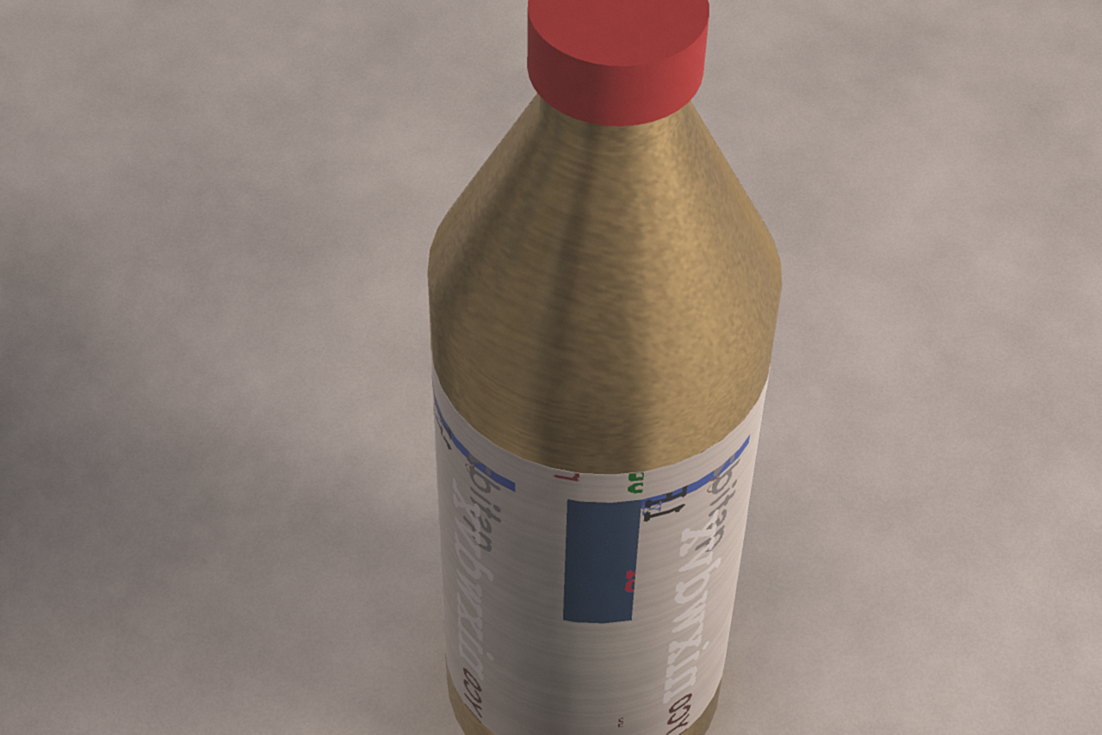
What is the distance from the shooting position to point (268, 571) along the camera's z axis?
0.502 m

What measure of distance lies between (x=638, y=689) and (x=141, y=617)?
0.447ft

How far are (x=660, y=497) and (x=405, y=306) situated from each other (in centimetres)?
19.9

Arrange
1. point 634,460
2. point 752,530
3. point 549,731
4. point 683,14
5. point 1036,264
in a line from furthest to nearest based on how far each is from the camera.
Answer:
point 1036,264 → point 752,530 → point 549,731 → point 634,460 → point 683,14

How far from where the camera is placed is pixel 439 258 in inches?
14.51

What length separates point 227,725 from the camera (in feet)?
1.552

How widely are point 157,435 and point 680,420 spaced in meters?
0.213

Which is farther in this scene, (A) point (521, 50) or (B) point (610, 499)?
(A) point (521, 50)

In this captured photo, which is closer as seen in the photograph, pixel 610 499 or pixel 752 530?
pixel 610 499

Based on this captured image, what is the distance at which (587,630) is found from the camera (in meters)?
0.409

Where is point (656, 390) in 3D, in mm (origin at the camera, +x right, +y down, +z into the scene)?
(19, 4, 353)

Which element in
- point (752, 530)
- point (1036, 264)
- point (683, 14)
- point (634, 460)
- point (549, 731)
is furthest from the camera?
point (1036, 264)

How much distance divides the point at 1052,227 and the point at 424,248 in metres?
0.185

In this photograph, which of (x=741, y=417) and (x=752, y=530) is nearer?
(x=741, y=417)

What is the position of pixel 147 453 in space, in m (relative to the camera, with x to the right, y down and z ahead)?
(-0.107, 0.023, 0.526)

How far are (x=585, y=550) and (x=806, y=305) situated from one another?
0.196m

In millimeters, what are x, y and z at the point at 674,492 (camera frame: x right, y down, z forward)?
(24, 24, 377)

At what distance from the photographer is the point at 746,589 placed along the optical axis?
19.71 inches

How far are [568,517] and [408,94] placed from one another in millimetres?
269

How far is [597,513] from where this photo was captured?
0.377 meters

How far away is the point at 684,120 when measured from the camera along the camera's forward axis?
1.114ft

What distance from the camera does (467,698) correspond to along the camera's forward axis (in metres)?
0.457

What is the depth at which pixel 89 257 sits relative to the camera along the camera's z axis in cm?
57.1
